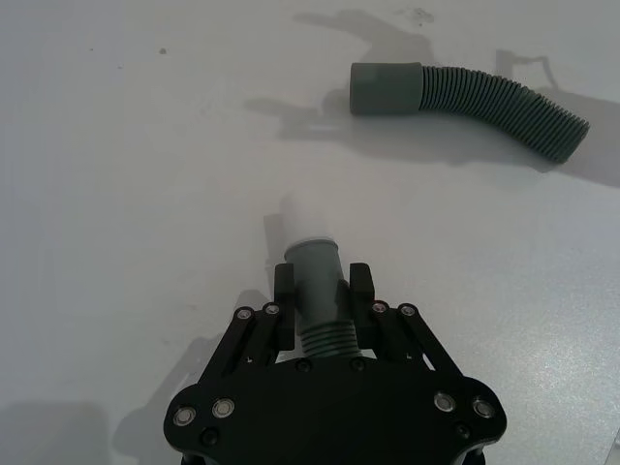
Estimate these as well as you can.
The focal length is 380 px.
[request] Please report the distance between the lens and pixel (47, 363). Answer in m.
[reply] Estimated at 0.145 m.
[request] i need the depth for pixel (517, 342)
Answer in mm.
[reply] Roughly 174 mm.
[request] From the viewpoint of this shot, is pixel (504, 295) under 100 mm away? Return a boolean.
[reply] false
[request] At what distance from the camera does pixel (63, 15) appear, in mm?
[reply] Looks like 223 mm.
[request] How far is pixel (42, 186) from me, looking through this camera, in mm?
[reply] That's 173 mm.
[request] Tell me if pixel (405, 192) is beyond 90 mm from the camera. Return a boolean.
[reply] true
